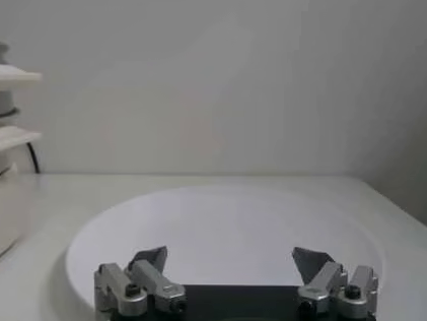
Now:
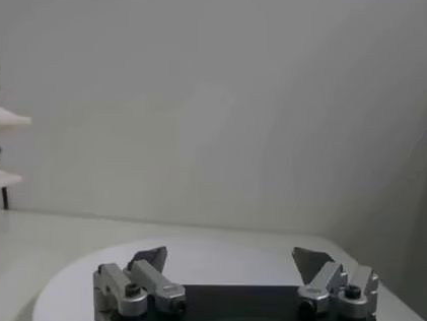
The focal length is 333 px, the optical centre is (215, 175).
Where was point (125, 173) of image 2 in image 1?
[145, 127]
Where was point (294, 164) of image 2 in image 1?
[317, 102]
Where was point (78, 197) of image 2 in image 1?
[103, 155]
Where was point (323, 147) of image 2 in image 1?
[347, 81]
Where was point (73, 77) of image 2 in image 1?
[82, 33]
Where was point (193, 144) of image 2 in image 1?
[210, 91]
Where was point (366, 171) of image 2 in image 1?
[395, 103]
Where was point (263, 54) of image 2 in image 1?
out of view
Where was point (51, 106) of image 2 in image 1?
[64, 65]
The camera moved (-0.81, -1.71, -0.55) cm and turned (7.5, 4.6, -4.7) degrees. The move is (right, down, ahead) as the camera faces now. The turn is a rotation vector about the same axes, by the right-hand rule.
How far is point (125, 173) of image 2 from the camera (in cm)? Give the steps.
In image 1: (145, 127)
Lens distortion: small
Corrected for the turn = (145, 127) rotated by (-7.5, -4.6, 4.7) degrees = (120, 164)
Shift in y = 164 - 173 = -9 px, too small to triangulate
Estimated depth: about 62.3 cm
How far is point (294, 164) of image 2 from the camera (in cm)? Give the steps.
In image 1: (317, 102)
Lens distortion: small
Corrected for the turn = (317, 102) rotated by (-7.5, -4.6, 4.7) degrees = (290, 155)
Shift in y = 155 - 164 = -9 px, too small to triangulate
Estimated depth: about 64.2 cm
